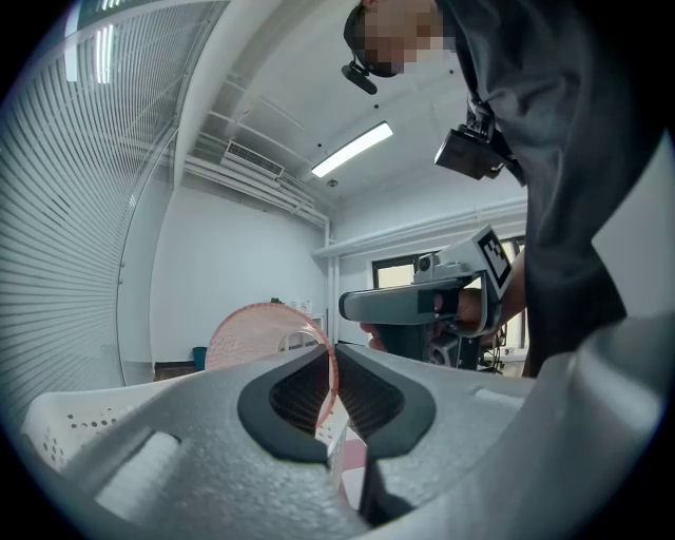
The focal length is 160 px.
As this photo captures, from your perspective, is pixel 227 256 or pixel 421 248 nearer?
pixel 227 256

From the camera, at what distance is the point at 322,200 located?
344.3 centimetres

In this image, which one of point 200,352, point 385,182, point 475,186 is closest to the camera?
point 200,352

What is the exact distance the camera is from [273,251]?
293.9 cm

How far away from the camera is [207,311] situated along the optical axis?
1941 mm

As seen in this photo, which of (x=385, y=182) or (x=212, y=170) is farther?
(x=385, y=182)

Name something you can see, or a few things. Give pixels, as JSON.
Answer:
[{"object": "translucent pink cup", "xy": [264, 329]}]

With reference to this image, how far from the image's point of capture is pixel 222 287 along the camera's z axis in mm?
2161

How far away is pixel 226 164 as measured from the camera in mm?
1818

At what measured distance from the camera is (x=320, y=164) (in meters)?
2.048

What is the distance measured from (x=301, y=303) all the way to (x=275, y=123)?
9.836 feet

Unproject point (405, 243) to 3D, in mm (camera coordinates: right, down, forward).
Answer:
(1346, -468, 2879)

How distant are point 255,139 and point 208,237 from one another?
176.4 centimetres

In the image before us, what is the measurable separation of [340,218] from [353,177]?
1019mm

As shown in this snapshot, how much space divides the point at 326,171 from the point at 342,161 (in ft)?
0.967

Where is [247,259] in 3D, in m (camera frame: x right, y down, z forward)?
(-1.505, -0.130, 2.538)

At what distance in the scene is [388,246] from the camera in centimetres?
305.5

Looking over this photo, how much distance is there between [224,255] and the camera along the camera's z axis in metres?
2.246
